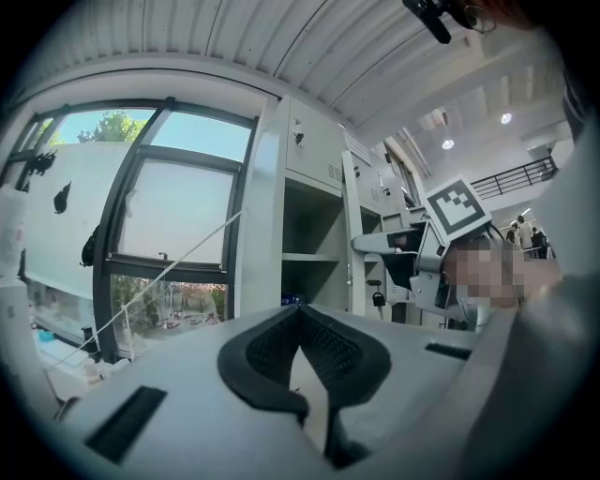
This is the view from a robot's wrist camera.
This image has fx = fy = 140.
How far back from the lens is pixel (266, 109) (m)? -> It's about 0.965 m away.
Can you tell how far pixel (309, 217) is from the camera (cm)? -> It's roughly 70.9 cm from the lens.
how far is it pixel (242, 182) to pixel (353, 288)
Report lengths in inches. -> approx 43.2 in
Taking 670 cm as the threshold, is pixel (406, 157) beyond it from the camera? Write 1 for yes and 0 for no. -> 0
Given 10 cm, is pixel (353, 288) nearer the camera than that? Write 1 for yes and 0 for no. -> 0
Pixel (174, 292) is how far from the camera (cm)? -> 70.7 cm from the camera.
